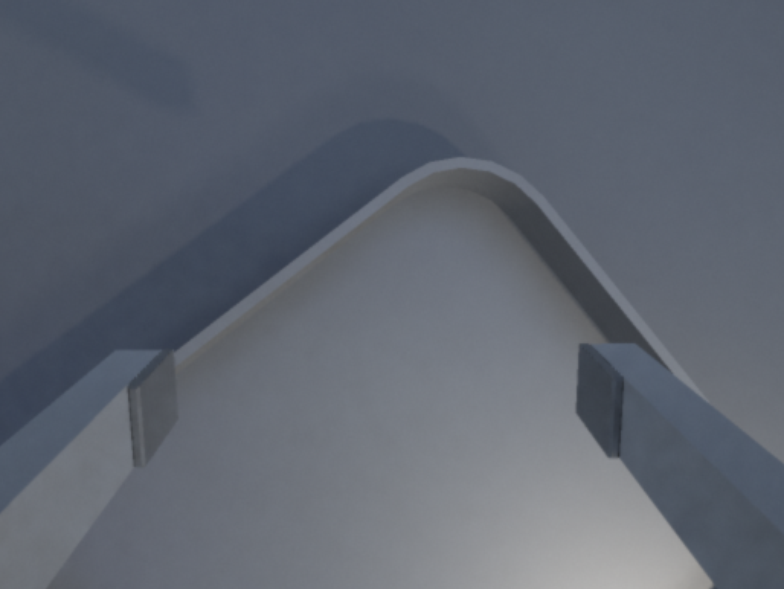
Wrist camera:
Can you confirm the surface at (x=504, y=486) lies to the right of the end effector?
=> yes
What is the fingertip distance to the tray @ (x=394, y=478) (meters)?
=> 0.144 meters
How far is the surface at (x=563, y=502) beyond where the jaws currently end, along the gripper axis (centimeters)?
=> 12.0 centimeters
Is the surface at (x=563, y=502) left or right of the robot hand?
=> right
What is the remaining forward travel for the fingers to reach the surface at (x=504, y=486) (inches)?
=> 4.7 inches
